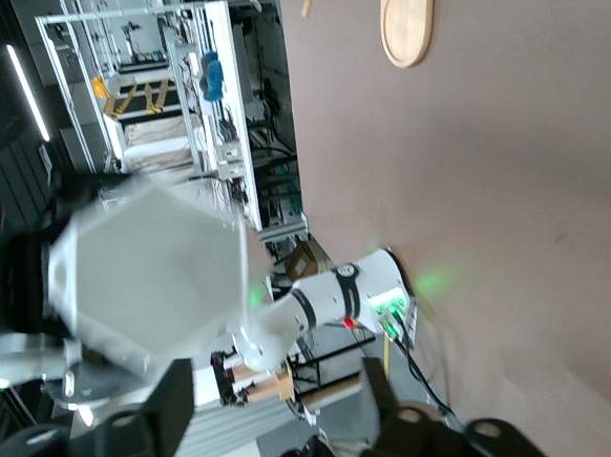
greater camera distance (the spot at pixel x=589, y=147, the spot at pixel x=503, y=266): The spot at pixel x=503, y=266
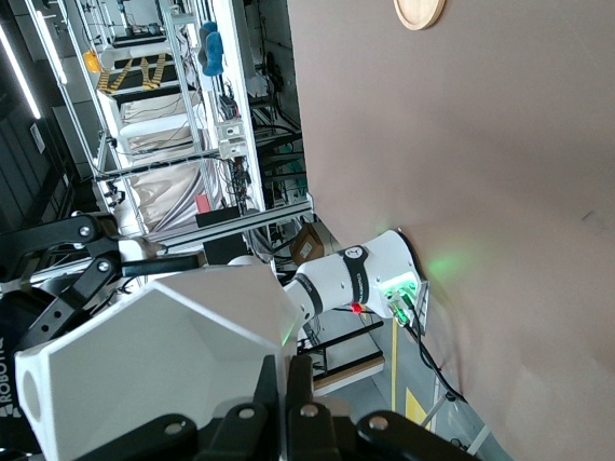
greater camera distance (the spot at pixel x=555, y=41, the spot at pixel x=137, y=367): The spot at pixel x=555, y=41
